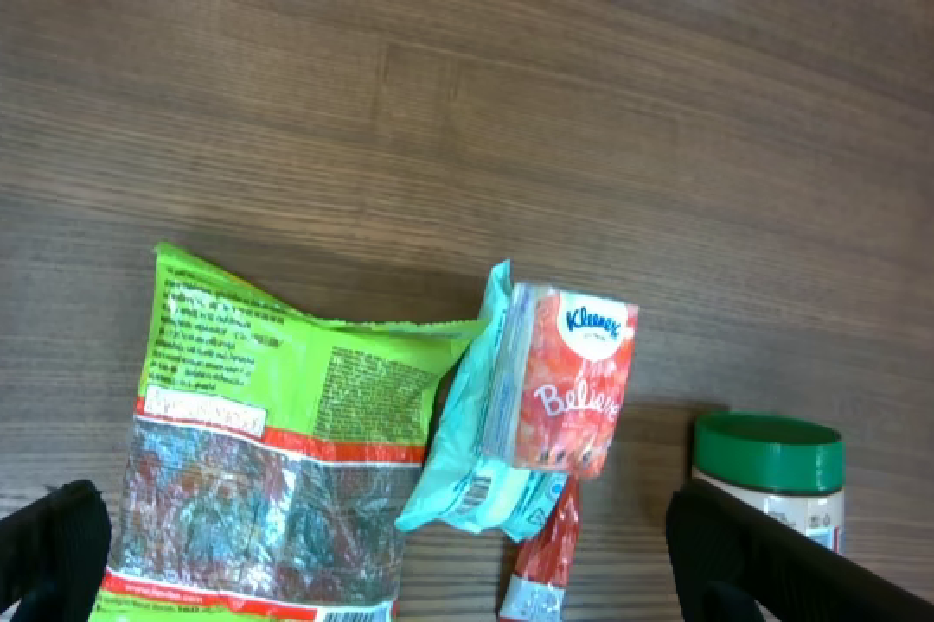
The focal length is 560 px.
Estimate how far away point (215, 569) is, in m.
0.232
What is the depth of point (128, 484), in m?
0.229
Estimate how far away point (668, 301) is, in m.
0.314
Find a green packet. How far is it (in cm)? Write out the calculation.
Location: (287, 396)
Endpoints: (131, 433), (414, 484)
Span in pixels = sqrt((414 - 131)**2 + (484 - 433)**2) = 288 px
Real span ~ 12.1 cm
Depth = focal length * real span / span in pixels = 560 * 12.1 / 288 = 23.5 cm
